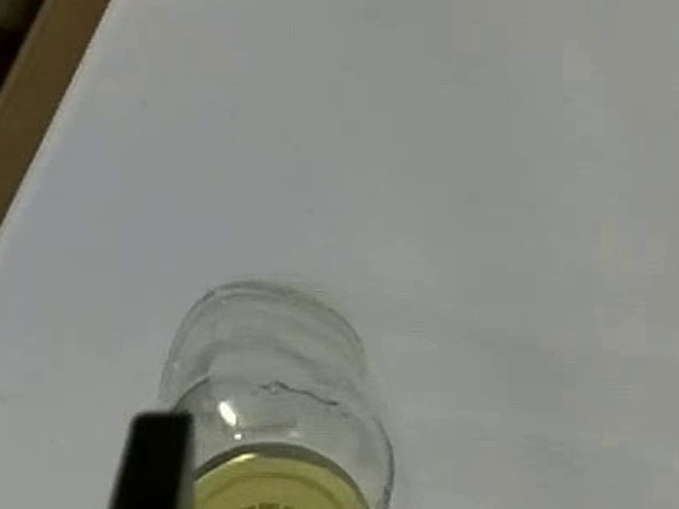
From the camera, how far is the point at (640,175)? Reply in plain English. The depth of the point at (640,175) is 22 in.
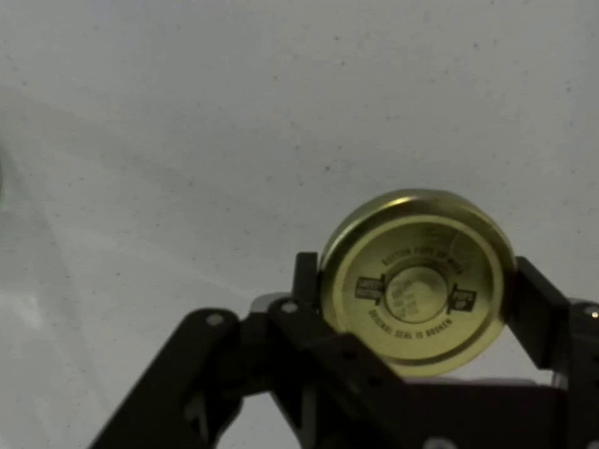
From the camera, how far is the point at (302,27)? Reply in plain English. The depth of the point at (302,27) is 6 in.
